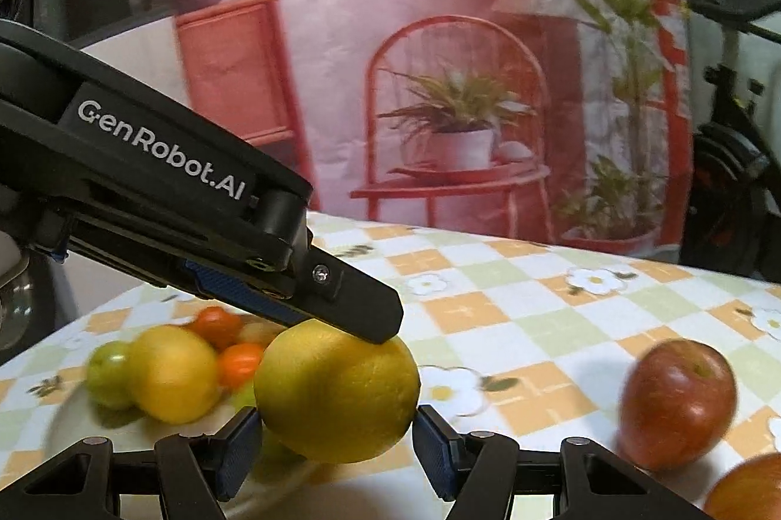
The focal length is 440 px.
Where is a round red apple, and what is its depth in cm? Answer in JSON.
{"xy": [679, 399], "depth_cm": 14.2}
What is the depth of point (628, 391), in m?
0.17
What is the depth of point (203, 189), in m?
0.07
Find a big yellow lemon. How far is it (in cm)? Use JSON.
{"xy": [335, 397], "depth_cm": 12.2}
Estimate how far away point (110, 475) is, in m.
0.07
